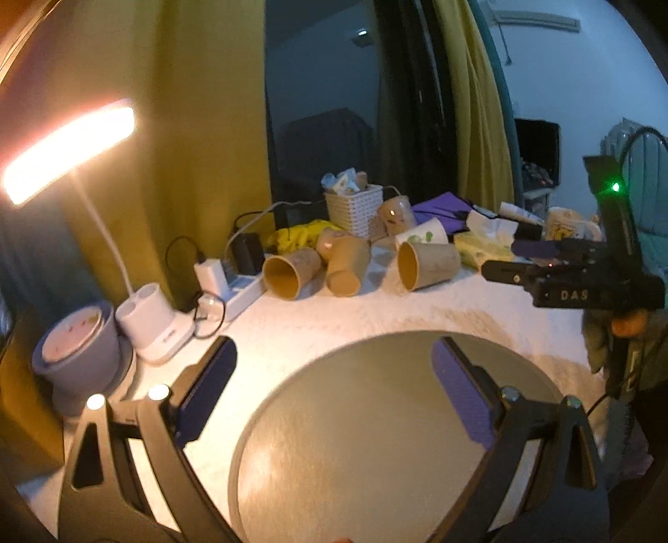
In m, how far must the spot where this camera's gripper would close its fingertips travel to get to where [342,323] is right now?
0.203

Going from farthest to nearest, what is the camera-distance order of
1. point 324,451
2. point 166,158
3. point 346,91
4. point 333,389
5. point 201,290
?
point 346,91 > point 201,290 > point 166,158 > point 333,389 > point 324,451

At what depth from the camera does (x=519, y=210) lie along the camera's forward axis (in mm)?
455

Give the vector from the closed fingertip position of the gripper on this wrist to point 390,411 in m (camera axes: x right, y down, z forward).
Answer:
(0.053, 0.091, 0.071)

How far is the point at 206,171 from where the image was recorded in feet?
1.143

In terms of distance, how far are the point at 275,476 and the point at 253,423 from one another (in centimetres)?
6.1

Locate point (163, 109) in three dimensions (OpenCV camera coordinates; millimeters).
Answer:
(-256, -245, 269)

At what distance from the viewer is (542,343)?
222mm

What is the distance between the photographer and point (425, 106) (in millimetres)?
884

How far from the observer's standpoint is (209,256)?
0.403 m

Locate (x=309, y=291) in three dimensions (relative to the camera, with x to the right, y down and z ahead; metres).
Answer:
(-0.035, 0.033, 0.416)

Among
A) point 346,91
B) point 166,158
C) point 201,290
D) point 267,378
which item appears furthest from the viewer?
point 346,91

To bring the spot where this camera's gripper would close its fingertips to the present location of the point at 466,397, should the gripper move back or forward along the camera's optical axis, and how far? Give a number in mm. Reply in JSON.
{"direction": "back", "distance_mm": 54}

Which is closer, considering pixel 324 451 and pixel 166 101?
pixel 324 451

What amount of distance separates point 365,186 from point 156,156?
41.8cm

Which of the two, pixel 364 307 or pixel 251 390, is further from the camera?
pixel 364 307

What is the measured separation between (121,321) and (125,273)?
0.069 meters

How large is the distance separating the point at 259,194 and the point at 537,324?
19.16 inches

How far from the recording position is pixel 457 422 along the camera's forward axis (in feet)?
0.572

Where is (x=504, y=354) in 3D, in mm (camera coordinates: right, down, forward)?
(191, 92, 226)

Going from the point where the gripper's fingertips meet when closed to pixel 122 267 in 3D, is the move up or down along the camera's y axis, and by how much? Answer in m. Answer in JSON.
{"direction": "up", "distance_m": 0.039}

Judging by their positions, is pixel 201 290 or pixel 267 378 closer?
pixel 267 378

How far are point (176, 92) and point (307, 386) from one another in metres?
0.442

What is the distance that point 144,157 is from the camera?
0.883 feet

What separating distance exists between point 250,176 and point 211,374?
394mm

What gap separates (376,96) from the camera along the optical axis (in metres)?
0.966

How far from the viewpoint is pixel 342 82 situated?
777 millimetres
